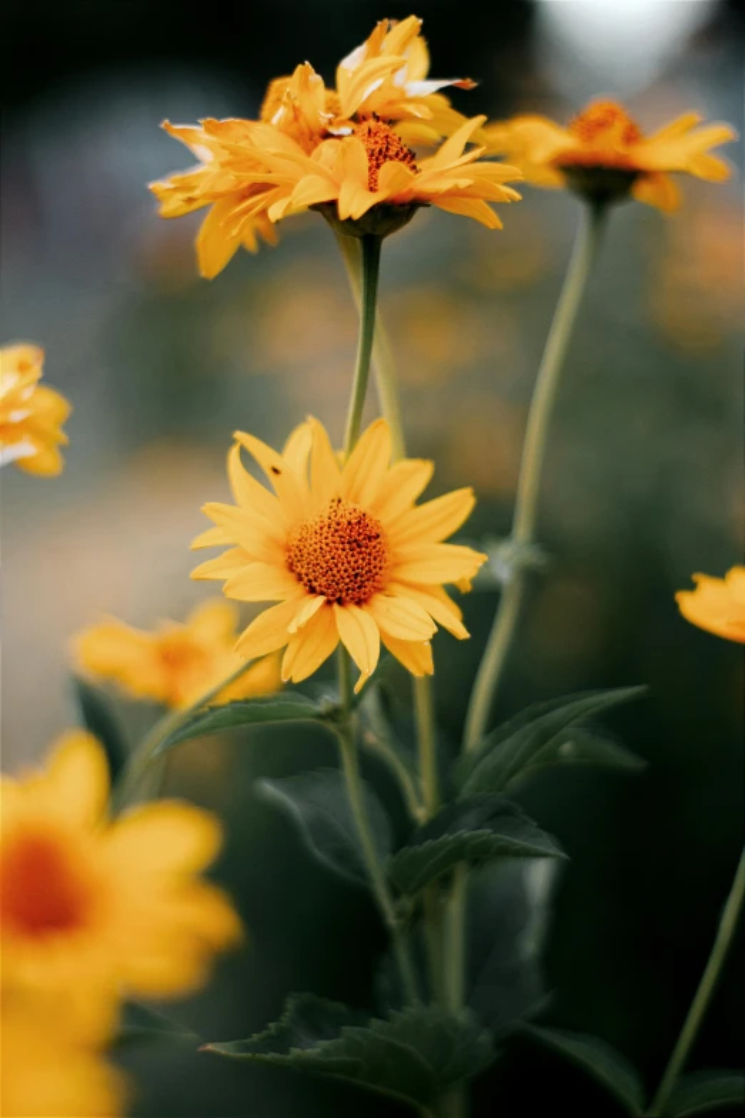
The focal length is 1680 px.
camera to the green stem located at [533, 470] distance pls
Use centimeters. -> 41.1 centimeters
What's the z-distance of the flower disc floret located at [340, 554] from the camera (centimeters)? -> 34.6 centimeters
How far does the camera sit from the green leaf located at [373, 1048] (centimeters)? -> 34.1 centimeters
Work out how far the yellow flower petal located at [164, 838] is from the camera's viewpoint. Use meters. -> 0.326 meters
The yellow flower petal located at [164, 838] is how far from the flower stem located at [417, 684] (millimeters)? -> 74 millimeters
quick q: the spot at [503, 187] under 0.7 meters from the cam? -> Yep
